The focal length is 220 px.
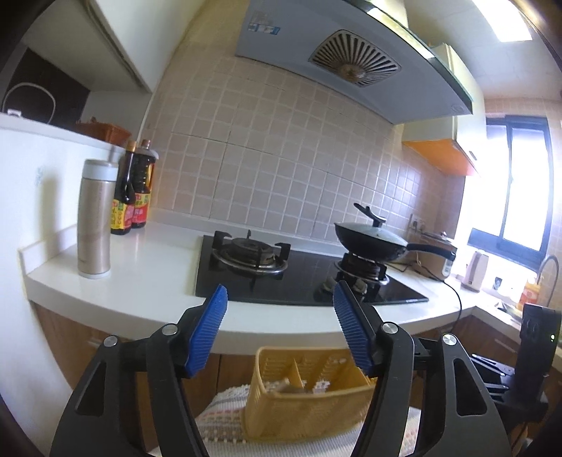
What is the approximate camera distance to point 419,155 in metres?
1.072

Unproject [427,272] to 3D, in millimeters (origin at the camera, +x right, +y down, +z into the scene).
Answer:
(797, 215, 968)

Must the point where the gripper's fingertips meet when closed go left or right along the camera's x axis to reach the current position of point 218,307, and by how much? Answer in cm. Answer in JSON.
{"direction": "left", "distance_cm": 3.1}

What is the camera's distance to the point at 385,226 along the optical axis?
3.583ft

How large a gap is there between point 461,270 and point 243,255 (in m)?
1.587

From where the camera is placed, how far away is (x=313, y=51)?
61.2 centimetres

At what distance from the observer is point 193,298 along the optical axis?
1.100 feet

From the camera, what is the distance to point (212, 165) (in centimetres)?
76.8

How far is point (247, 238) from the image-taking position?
2.150ft

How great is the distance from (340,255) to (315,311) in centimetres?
61.8

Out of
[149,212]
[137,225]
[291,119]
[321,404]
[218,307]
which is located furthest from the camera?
[291,119]

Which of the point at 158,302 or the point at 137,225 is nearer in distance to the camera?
the point at 158,302

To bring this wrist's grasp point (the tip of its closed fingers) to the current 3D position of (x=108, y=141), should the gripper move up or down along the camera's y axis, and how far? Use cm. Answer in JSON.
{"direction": "up", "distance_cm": 32.3}

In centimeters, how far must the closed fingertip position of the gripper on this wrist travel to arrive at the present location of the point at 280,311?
27.1

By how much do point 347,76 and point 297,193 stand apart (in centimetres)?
53.9

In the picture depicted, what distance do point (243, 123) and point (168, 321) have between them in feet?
2.468

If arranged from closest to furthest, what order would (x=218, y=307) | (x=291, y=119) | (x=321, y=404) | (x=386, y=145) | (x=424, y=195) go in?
(x=218, y=307) → (x=321, y=404) → (x=291, y=119) → (x=386, y=145) → (x=424, y=195)

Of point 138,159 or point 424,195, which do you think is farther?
point 424,195

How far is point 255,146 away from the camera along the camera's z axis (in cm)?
80.0

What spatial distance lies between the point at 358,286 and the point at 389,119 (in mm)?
927

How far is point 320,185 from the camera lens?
3.025 feet

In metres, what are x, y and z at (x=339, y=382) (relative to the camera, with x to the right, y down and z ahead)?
(0.084, 0.216, 0.250)

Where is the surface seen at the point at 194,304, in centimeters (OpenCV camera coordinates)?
(-14.0, 11.7, 31.9)

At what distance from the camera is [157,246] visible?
1.658 ft

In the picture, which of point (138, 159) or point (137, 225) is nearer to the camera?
point (138, 159)

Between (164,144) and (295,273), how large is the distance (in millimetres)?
668

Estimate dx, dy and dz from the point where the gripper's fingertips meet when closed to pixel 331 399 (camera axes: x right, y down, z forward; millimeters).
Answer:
(52, 137, 39)
